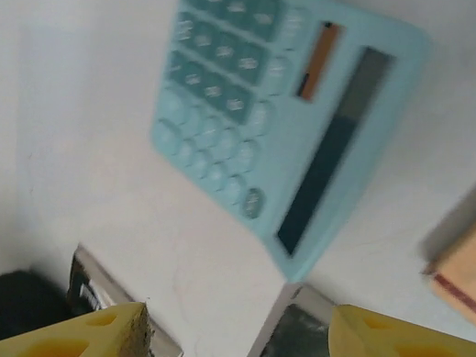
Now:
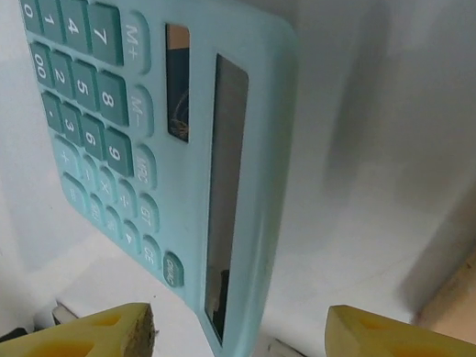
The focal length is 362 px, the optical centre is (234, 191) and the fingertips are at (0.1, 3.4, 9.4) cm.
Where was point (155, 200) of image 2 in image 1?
[258, 145]
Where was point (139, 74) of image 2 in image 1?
[286, 50]
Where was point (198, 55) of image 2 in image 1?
[349, 45]
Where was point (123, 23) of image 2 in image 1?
[286, 14]
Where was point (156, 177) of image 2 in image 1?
[269, 126]
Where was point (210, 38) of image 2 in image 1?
[365, 36]
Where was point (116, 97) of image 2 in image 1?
[257, 63]
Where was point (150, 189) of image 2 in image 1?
[258, 136]
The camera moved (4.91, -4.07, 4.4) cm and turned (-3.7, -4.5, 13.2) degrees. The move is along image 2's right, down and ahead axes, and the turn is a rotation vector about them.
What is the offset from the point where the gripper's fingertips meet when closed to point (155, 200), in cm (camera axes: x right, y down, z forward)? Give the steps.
Match in image 1: (258, 145)
Lens distortion: small
Without the rotation = (258, 145) rotated by (3.7, 4.5, -13.2) degrees = (273, 113)
Parallax in x = 273 - 155 = 118 px
Pixels from centre = 273 - 234 = 39 px
Depth = (focal length · move right - pixels from centre · move ahead) / parallax = (362 · 4.91 - 39 · 4.4) / 118 = (1777.42 - 171.6) / 118 = 1605.82 / 118 = 13.6 cm
Right of the camera = (x - centre x) · depth / focal length = (155 - 234) · 13.6 / 362 = -3.0 cm
Down from the camera = (y - centre y) · depth / focal length = (200 - 191) · 13.6 / 362 = 0.3 cm
Offset = (right, down, depth) - fingertips = (-3.0, 0.3, 13.6) - (0.1, 3.4, 9.4) = (-3.1, -3.1, 4.2) cm
Between the fingers? no
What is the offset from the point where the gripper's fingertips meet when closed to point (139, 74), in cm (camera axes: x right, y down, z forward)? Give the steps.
Match in image 1: (286, 50)
Lens distortion: small
Without the rotation = (286, 50) rotated by (3.7, 4.5, -13.2) degrees = (279, 9)
Parallax in x = 279 - 139 = 140 px
Pixels from centre = 279 - 234 = 45 px
Depth = (focal length · move right - pixels from centre · move ahead) / parallax = (362 · 4.91 - 45 · 4.4) / 140 = (1777.42 - 198) / 140 = 1579.42 / 140 = 11.3 cm
Right of the camera = (x - centre x) · depth / focal length = (139 - 234) · 11.3 / 362 = -3.0 cm
Down from the camera = (y - centre y) · depth / focal length = (74 - 191) · 11.3 / 362 = -3.7 cm
Offset = (right, down, depth) - fingertips = (-3.0, -3.7, 11.3) - (0.1, 3.4, 9.4) = (-3.1, -7.1, 1.9) cm
Between the fingers? no
